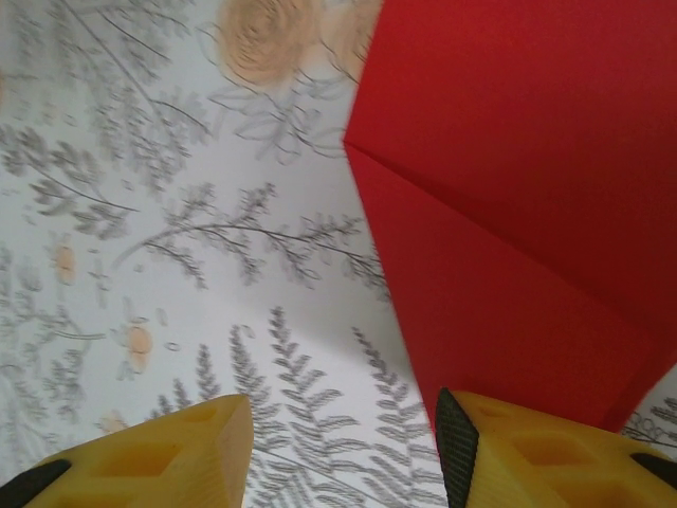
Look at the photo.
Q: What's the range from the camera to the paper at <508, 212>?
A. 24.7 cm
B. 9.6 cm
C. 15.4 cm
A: B
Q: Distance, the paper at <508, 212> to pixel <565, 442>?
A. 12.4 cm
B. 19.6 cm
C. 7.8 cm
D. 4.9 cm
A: D
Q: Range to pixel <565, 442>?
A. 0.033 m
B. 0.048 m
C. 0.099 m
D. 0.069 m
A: D
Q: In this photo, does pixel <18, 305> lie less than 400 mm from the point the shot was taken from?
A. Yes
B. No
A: A
